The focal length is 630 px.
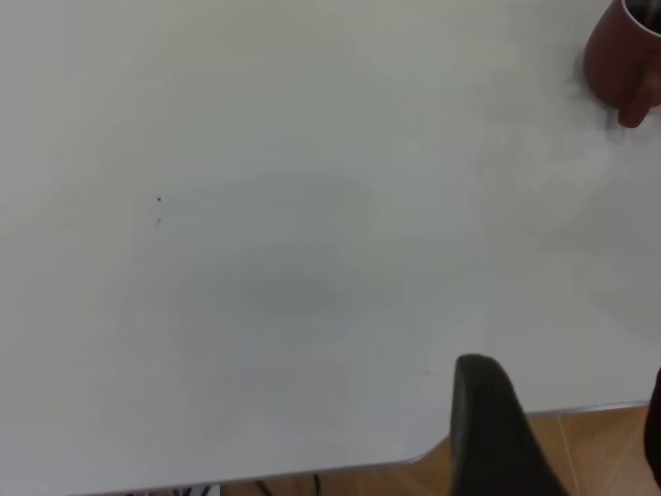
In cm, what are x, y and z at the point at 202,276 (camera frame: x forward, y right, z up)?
(50.7, -10.8, -1.7)

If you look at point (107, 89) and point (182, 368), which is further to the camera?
point (107, 89)

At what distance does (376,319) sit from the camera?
1.617 feet

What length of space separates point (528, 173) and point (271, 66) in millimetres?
258

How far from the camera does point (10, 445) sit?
0.450m

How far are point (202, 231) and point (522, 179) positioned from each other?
0.908ft

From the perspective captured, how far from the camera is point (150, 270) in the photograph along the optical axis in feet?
1.670

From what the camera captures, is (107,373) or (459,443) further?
(107,373)

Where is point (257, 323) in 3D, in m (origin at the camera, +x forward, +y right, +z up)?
(0.490, -0.062, -0.053)

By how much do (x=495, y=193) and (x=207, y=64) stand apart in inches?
11.59

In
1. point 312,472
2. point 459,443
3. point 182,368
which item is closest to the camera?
point 459,443

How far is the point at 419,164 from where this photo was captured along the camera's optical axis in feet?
1.826

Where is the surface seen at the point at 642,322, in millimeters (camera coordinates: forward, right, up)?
(494, 236, -52)

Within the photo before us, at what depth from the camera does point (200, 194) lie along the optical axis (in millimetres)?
541

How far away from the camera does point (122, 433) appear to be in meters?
0.454

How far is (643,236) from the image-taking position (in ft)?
1.732

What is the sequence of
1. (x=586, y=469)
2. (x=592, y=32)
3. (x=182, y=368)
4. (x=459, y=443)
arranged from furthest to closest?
(x=586, y=469)
(x=592, y=32)
(x=182, y=368)
(x=459, y=443)

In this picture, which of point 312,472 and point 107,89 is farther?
point 107,89

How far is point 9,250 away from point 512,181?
0.422 metres

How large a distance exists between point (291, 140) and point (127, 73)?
171mm

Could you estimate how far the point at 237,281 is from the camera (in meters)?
0.506

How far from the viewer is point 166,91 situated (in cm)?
58.8
